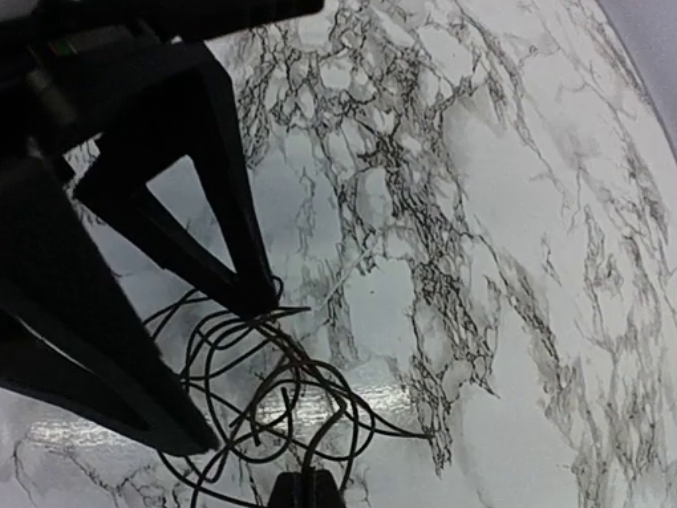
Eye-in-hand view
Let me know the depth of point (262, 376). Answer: roughly 9.0 inches
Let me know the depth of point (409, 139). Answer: roughly 11.4 inches
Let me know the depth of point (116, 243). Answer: roughly 9.0 inches
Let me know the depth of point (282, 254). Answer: roughly 9.8 inches
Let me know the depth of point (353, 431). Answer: roughly 9.0 inches
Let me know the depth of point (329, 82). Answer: roughly 11.4 inches
